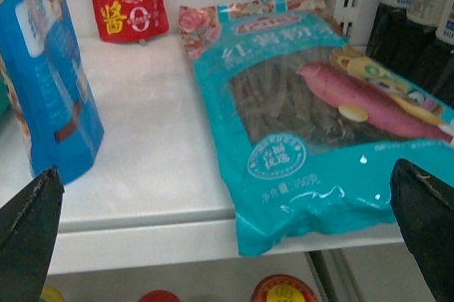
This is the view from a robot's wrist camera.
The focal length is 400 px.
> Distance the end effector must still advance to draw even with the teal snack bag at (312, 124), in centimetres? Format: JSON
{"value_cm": 16.9}
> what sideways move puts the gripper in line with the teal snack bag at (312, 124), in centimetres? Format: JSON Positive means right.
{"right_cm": 8.4}
